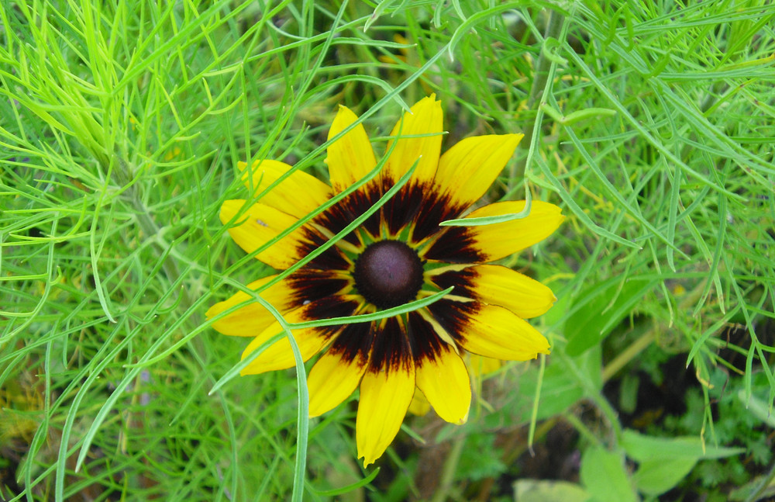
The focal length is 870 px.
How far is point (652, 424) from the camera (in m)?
0.398
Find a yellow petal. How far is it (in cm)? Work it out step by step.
Position in the image: (496, 234)
Edge pixels: (425, 256), (561, 214)
Apparent size = √((561 - 425)² + (256 - 214)²) = 142 px
Physical size ≈ 3.4 cm
Distance = focal length × physical size / apparent size = 870 × 3.4 / 142 = 20.8 cm
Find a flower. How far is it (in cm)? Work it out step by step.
Position in the image: (390, 271)
Edge pixels: (244, 374), (520, 138)
Apparent size = √((520 - 244)² + (374 - 138)²) = 363 px
Physical size ≈ 8.8 cm
Distance = focal length × physical size / apparent size = 870 × 8.8 / 363 = 21.1 cm
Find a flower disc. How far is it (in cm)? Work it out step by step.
Position in the image: (388, 274)
Edge pixels: (353, 275), (421, 271)
Apparent size = √((421 - 353)² + (275 - 271)²) = 68 px
Physical size ≈ 1.8 cm
Distance = focal length × physical size / apparent size = 870 × 1.8 / 68 = 23.0 cm
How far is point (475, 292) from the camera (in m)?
0.211
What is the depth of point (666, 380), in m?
0.400
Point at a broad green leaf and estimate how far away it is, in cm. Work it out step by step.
Position in the image: (671, 448)
Edge pixels: (621, 444), (744, 451)
Apparent size = √((744 - 621)² + (451 - 444)²) = 123 px
Physical size ≈ 4.5 cm
Distance = focal length × physical size / apparent size = 870 × 4.5 / 123 = 31.8 cm
